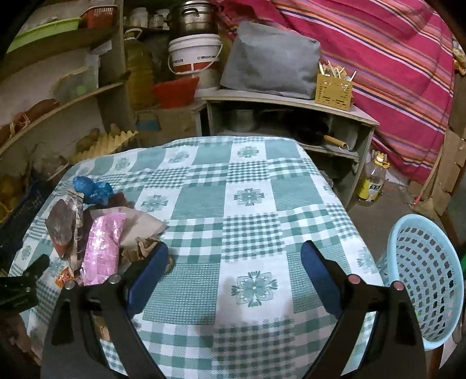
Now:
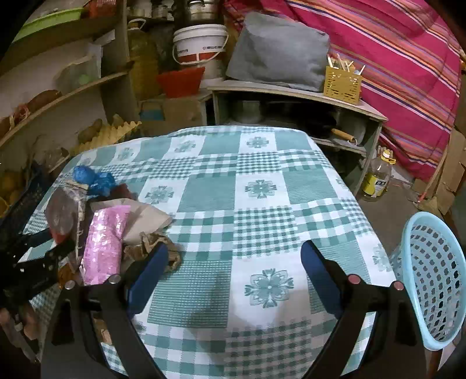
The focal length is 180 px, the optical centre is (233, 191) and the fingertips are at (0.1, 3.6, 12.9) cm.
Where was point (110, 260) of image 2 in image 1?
[109, 262]
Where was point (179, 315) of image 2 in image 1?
[171, 313]
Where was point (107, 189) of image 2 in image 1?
[105, 198]
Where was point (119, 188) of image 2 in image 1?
[116, 197]
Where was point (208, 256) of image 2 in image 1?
[198, 259]
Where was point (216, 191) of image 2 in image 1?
[207, 200]
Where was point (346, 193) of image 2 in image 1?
[333, 199]
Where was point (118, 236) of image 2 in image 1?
[115, 241]
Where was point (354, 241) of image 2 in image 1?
[338, 245]
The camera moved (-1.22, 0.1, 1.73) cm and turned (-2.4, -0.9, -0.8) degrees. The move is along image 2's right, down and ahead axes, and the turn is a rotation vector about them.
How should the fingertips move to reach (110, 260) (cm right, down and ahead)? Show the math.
Same point in image 1: (109, 262)
Lens distortion: too large to triangulate
Depth by eye ≈ 15.3 cm
Right of the camera ≈ -13.6 cm
Down from the camera ≈ 7.6 cm
Offset = (right, down, depth) − fingertips = (-13.6, 7.6, 15.3) − (0.1, 3.6, 12.9) = (-13.7, 4.0, 2.4) cm
Between the fingers? no
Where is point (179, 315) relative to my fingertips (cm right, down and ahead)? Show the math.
Same point in image 1: (171, 313)
Lens distortion: too large to triangulate
Depth by eye ≈ 13.6 cm
Right of the camera ≈ -5.2 cm
Down from the camera ≈ 11.9 cm
Offset = (right, down, depth) − fingertips = (-5.2, 11.9, 13.6) − (0.1, 3.6, 12.9) = (-5.3, 8.3, 0.7) cm
Between the fingers? no
